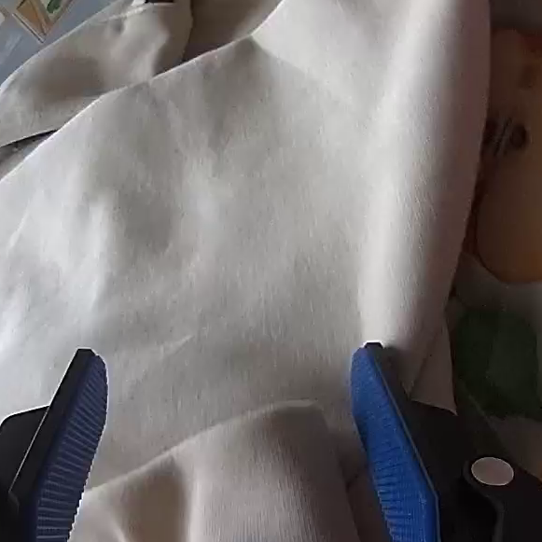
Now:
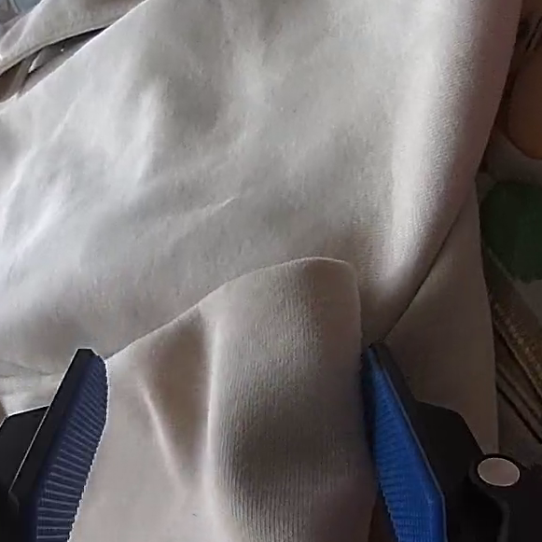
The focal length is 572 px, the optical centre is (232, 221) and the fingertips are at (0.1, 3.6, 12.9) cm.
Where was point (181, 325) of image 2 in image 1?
[150, 472]
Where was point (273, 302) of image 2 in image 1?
[245, 456]
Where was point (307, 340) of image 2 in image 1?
[285, 491]
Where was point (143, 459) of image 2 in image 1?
out of view
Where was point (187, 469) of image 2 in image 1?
out of view
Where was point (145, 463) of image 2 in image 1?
out of view
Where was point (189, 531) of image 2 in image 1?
out of view
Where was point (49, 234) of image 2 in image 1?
[9, 356]
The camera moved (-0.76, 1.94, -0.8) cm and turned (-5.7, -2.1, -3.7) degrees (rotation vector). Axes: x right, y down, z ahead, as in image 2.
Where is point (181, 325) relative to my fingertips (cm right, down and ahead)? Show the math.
Match in image 1: (150, 472)
Lens distortion: too large to triangulate
Depth by eye ≈ 14.0 cm
Right of the camera = (x - centre x) × depth / focal length = (181 - 232) × 14.0 / 572 = -1.2 cm
Down from the camera = (y - centre y) × depth / focal length = (325 - 221) × 14.0 / 572 = 2.5 cm
Offset = (right, down, depth) - fingertips = (-1.2, 2.5, 14.0) - (0.1, 3.6, 12.9) = (-1.3, -1.1, 1.1) cm
Between the fingers? maybe
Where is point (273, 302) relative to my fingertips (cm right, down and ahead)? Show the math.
Match in image 1: (245, 456)
Lens distortion: too large to triangulate
Depth by eye ≈ 11.5 cm
Right of the camera = (x - centre x) × depth / focal length = (273 - 232) × 11.5 / 572 = 0.8 cm
Down from the camera = (y - centre y) × depth / focal length = (302 - 221) × 11.5 / 572 = 1.6 cm
Offset = (right, down, depth) - fingertips = (0.8, 1.6, 11.5) - (0.1, 3.6, 12.9) = (0.7, -2.0, -1.4) cm
Between the fingers? no
